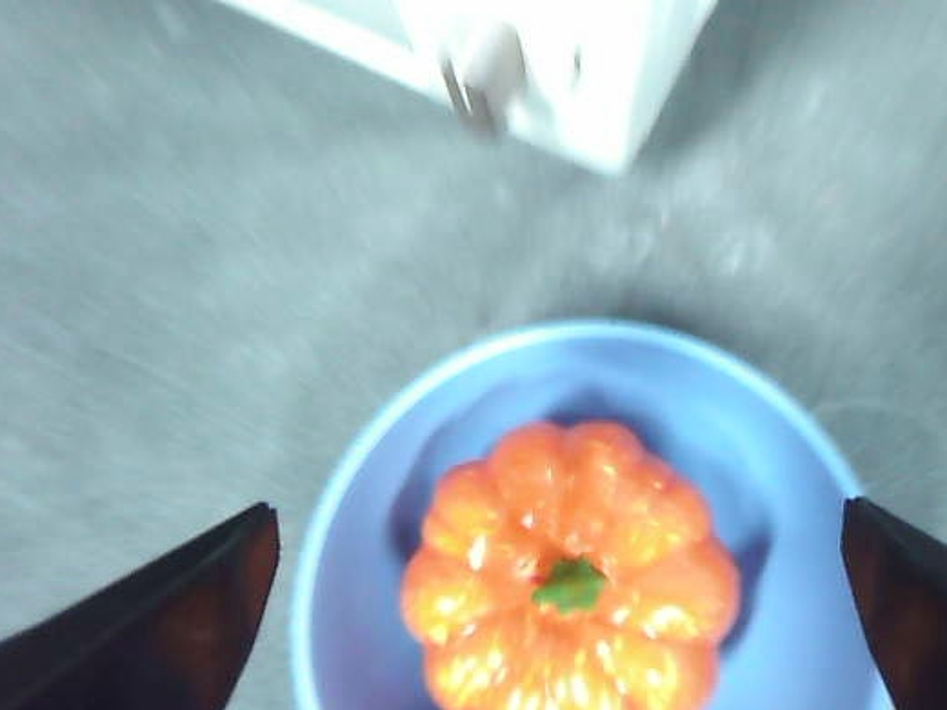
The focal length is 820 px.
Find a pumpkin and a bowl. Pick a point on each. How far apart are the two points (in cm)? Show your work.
Pumpkin: at (573, 596), depth ≈ 18.3 cm
Bowl: at (373, 480), depth ≈ 20.4 cm
Offset across the image ≈ 5.4 cm
Depth offset = 20.4 − 18.3 = 2.1 cm
Distance = √(offset across the image² + depth offset²) = √(5.4² + 2.1²) = 5.8 cm
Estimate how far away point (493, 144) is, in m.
0.265
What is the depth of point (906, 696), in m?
0.104
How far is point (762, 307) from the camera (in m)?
0.255
